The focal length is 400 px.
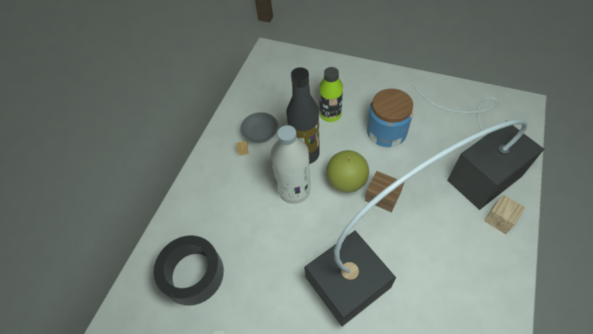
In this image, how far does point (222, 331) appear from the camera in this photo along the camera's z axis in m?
0.658

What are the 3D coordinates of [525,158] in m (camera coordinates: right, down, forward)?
(0.398, -0.016, 0.701)

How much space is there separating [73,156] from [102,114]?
0.743ft

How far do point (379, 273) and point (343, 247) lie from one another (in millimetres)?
70

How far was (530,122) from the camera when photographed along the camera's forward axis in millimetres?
862

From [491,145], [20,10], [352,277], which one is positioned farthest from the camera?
[20,10]

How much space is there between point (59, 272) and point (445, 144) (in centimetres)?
133.4

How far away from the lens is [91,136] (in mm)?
1719

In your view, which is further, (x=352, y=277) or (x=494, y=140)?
(x=494, y=140)

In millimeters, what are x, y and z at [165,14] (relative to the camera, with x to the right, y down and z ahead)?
(-696, -809, 2132)

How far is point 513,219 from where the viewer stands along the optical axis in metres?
0.703

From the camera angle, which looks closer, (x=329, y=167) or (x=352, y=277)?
(x=352, y=277)

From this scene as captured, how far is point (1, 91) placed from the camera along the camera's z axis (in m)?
1.898

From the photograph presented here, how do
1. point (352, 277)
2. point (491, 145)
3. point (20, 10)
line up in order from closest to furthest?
point (352, 277), point (491, 145), point (20, 10)

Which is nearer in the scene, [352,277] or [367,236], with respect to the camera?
[352,277]

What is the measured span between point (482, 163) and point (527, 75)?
131.7 centimetres

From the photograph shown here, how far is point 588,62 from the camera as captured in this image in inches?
69.74

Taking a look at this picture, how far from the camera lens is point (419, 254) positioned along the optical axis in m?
0.723

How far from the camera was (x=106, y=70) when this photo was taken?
192.9 cm

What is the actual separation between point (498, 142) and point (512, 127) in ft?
0.152

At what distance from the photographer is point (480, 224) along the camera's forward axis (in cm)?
74.6

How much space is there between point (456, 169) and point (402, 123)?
132 millimetres

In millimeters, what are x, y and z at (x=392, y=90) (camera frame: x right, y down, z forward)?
(193, -153, 805)
